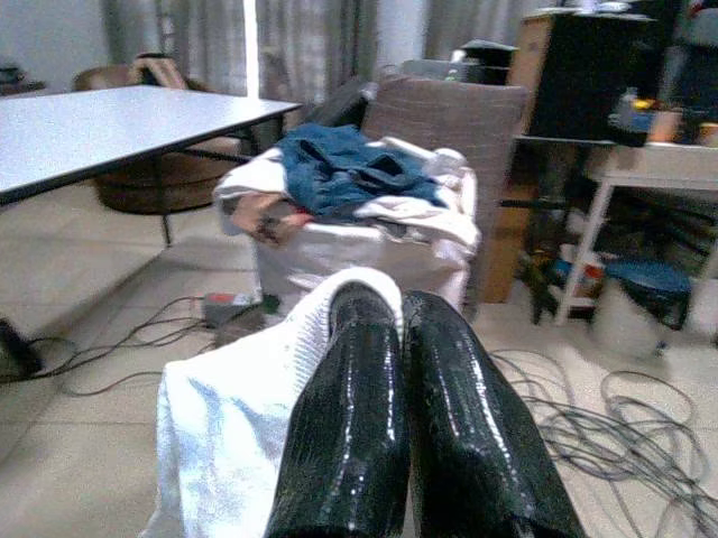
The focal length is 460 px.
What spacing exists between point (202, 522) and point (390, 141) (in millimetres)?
806

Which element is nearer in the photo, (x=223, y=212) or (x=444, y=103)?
(x=223, y=212)

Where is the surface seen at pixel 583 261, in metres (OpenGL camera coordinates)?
(0.730, 0.010, -1.465)

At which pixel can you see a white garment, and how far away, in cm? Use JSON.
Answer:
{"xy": [231, 430], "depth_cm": 10.3}

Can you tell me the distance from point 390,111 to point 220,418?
100.1 centimetres

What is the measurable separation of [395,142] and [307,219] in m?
0.279

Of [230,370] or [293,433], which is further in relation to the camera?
[230,370]

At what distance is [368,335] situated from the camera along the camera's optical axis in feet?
0.240

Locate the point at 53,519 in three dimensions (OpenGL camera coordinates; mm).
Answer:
(-597, -497, -882)

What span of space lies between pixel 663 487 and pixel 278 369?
1.231m

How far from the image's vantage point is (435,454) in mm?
60

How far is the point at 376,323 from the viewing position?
0.256 feet

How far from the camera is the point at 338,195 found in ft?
2.121

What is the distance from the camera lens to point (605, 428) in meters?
1.147

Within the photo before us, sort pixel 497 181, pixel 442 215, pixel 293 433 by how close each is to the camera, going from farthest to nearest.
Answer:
pixel 497 181, pixel 442 215, pixel 293 433

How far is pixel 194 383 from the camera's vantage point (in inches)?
4.29

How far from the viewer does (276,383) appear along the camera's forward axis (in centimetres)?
10.8

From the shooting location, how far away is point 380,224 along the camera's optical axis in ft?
2.081
